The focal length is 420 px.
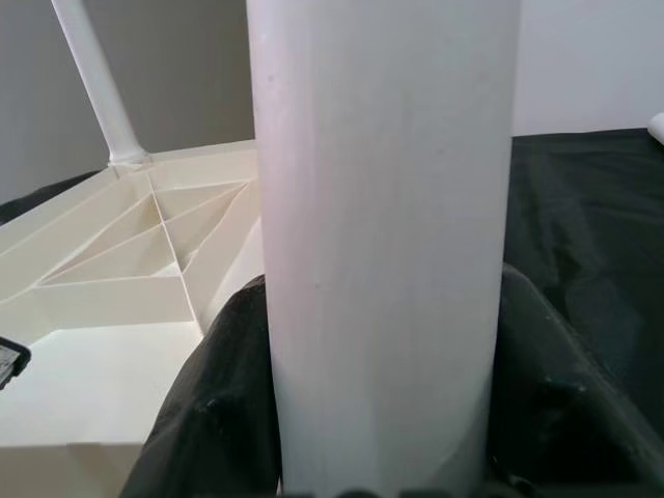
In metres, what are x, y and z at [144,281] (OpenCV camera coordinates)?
(-0.109, 0.021, 0.242)

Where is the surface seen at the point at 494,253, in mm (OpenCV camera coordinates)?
(22, 1, 59)

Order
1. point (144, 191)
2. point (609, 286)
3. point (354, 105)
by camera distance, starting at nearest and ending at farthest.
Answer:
point (354, 105) → point (609, 286) → point (144, 191)

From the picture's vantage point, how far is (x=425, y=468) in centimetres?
6.1

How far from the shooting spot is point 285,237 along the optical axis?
0.058 meters

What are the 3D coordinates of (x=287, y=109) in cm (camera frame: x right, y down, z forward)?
(-0.6, -1.8, 5.6)

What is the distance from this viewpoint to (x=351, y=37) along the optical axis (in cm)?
5.1

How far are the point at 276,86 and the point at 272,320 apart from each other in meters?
0.033

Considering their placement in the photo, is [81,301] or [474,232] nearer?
[474,232]

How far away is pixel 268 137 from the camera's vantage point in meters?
0.059

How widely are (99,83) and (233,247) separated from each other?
12.90 inches

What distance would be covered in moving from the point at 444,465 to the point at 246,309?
38 millimetres

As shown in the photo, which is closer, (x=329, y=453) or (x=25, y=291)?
(x=329, y=453)

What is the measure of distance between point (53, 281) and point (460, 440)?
0.909 ft

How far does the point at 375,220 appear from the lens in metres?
0.054

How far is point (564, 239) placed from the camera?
0.273 metres

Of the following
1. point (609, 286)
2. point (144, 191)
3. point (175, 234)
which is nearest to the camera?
point (609, 286)

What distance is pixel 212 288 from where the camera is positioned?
26.1 centimetres

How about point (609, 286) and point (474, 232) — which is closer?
point (474, 232)

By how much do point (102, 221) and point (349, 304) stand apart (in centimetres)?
37.5

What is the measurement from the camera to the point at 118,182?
1.470ft

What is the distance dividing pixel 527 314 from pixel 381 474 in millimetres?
32

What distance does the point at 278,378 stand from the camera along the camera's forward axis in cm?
6.4
